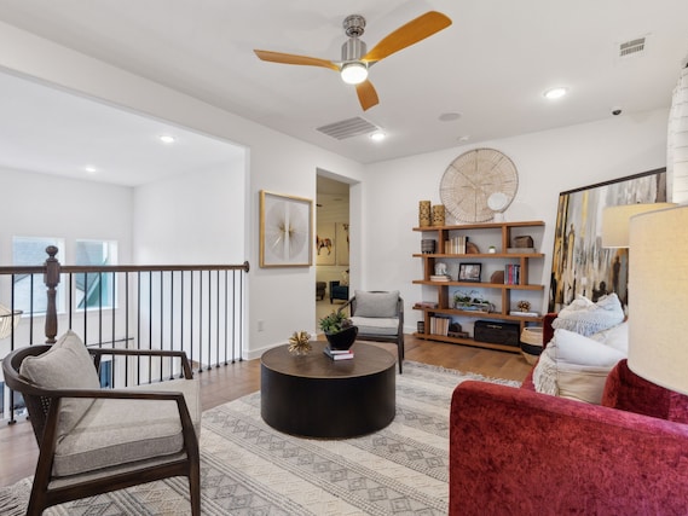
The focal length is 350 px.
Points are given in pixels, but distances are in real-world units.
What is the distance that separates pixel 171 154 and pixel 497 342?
16.5 ft

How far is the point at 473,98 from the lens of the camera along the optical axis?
11.5ft

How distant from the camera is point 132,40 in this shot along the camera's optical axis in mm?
2467

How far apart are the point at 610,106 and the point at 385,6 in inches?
115

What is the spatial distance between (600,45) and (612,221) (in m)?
1.36

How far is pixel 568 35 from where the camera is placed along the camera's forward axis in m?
2.56

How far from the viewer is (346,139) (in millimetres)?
4639

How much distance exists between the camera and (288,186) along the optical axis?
14.6ft

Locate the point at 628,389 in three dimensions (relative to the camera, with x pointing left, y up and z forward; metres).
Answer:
(-0.89, -0.41, 1.16)

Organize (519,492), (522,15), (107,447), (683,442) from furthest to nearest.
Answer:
(522,15), (107,447), (519,492), (683,442)

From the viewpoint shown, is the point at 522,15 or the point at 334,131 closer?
the point at 522,15

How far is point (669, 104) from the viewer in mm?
3683

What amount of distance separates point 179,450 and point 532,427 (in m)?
1.29

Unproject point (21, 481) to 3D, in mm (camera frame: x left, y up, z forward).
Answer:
(1626, -1125, 1704)

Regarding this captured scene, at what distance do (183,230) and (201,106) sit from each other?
119 inches

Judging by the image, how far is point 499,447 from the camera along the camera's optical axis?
1.07m

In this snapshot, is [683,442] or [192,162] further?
[192,162]

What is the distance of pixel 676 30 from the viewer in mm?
2532

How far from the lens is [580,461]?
0.97m

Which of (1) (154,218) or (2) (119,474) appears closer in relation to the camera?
(2) (119,474)

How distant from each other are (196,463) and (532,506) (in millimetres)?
1184

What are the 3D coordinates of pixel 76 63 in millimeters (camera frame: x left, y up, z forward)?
(2009, 1461, 2562)

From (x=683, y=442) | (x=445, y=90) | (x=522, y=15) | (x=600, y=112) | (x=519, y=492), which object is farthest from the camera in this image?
(x=600, y=112)
